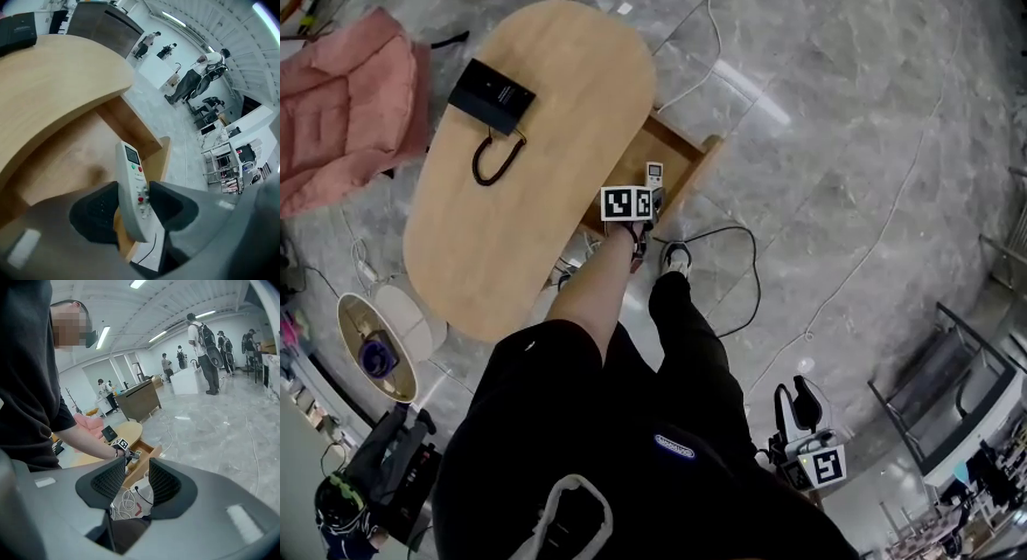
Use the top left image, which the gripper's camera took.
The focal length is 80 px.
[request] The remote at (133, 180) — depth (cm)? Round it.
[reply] 9 cm, roughly.
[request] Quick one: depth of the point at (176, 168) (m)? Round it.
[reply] 0.92 m, roughly.
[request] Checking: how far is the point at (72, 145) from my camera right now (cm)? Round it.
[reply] Maybe 13 cm.
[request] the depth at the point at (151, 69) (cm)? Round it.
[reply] About 157 cm from the camera.
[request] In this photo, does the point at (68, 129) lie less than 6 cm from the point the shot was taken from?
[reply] no
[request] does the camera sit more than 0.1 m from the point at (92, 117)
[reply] yes
